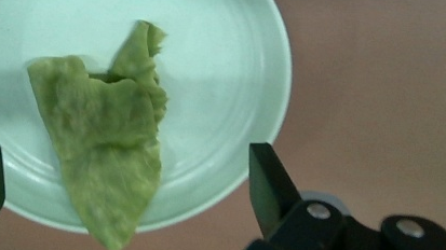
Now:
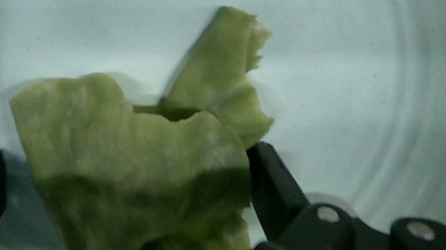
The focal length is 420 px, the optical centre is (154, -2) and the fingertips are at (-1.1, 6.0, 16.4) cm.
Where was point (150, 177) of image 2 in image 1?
[98, 111]
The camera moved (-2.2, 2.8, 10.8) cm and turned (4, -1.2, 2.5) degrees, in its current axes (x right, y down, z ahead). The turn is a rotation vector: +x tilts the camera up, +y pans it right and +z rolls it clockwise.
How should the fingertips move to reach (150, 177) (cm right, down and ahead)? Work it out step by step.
Same point in image 1: (98, 111)
Lens distortion: small, but the parallax is too slight for a reliable depth
Depth ≈ 12.0 cm
Right of the camera = (x - centre x) · depth / focal length = (150 - 154) · 12.0 / 420 = -0.1 cm
Down from the camera = (y - centre y) · depth / focal length = (177 - (-2)) · 12.0 / 420 = 5.1 cm
Offset = (right, down, depth) - fingertips = (-0.1, 5.1, 12.0) - (-1.1, 6.0, 16.4) = (1.0, -0.9, -4.4) cm
Between the fingers? maybe
